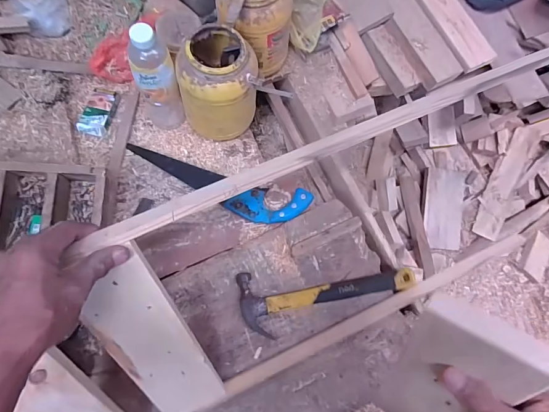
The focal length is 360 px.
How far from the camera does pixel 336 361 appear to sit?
649 millimetres

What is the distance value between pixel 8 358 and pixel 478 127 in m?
1.341

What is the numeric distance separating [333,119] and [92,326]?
2.209ft

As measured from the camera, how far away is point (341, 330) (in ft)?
2.197

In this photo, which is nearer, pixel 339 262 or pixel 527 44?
pixel 339 262

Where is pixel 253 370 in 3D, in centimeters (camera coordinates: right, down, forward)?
(-3.7, 29.3, 63.5)

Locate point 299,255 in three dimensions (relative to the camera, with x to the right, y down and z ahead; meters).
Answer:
(0.050, 0.098, 0.704)

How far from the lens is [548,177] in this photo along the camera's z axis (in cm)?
123.0

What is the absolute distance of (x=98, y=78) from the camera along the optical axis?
84.0 cm

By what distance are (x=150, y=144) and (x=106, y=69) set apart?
19.3 centimetres

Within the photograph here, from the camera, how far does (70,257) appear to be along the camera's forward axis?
14.26 inches

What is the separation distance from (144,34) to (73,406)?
55.9 centimetres

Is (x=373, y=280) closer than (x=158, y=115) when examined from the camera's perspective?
Yes

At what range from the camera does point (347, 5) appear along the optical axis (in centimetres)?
89.5

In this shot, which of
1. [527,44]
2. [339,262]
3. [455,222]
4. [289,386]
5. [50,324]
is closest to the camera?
[50,324]

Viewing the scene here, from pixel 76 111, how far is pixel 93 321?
579mm

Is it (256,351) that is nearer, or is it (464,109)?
(256,351)

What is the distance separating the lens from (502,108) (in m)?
1.237

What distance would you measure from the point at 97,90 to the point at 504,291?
1401 millimetres

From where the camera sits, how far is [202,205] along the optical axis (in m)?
0.410

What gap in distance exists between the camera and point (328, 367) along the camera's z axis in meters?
0.646

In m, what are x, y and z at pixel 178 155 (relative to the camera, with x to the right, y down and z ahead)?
(-0.215, -0.113, 0.799)

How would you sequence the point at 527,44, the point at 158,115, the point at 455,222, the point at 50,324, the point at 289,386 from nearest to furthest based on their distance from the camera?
the point at 50,324, the point at 289,386, the point at 158,115, the point at 527,44, the point at 455,222
